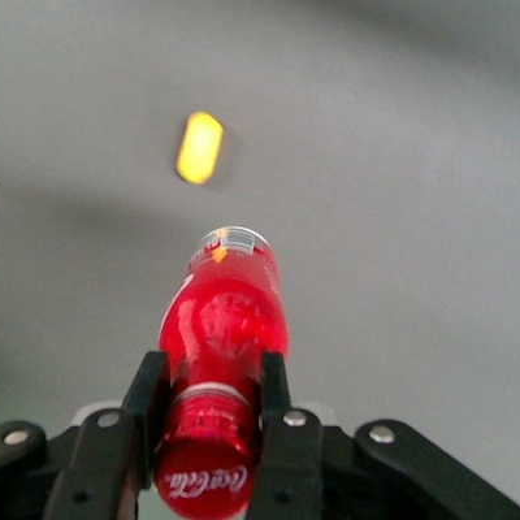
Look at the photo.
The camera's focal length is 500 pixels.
Using a camera frame where z increases straight out from the lens, is the z value of the bottle @ [220, 345] larger than that of the lemon?
no
First claim: the lemon is nearer the camera than the bottle @ [220, 345]. Second claim: the bottle @ [220, 345] is nearer the camera than the lemon. Which is false, the first claim or the second claim?
the first claim
